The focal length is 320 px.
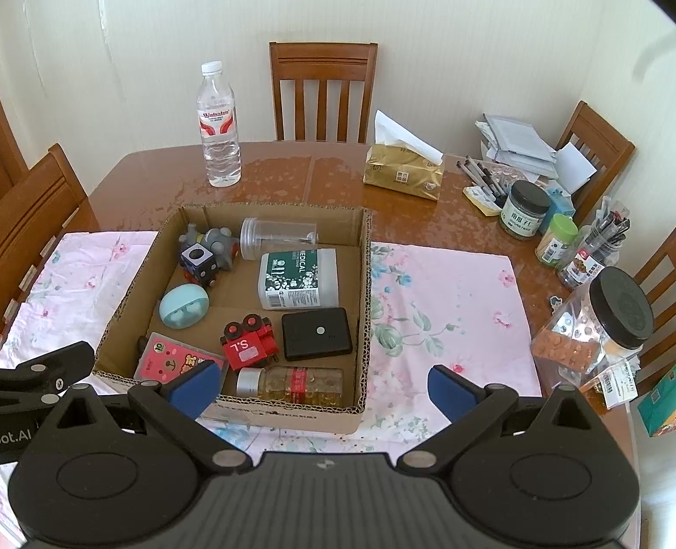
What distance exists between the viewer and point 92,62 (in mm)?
889

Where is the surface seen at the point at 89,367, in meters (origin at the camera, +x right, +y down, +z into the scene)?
(-0.124, 0.045, 0.122)

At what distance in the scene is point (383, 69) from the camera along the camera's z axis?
1.05 meters

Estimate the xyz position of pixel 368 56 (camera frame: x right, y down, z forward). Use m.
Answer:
(0.117, -0.783, 0.966)

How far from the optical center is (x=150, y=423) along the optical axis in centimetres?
6.5

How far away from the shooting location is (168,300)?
1.052ft

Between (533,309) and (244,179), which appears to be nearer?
(533,309)

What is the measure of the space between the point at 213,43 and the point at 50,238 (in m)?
0.95

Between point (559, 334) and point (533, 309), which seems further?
point (533, 309)

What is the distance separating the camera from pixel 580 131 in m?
0.96

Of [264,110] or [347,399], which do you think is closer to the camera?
[347,399]

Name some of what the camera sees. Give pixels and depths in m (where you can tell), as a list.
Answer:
- table [293, 176]: 0.555 m
- black box [317, 334]: 0.320 m
- clear jar [278, 237]
- pink card pack [174, 362]: 0.276 m
- black-lidded jar [596, 327]
- red toy train [248, 347]: 0.290 m

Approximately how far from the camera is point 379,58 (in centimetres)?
101.3

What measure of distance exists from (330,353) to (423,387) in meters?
0.10

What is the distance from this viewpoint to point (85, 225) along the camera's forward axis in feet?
1.53

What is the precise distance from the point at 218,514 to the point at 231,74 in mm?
1375

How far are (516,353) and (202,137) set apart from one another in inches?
21.70

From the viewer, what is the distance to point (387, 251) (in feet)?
1.44
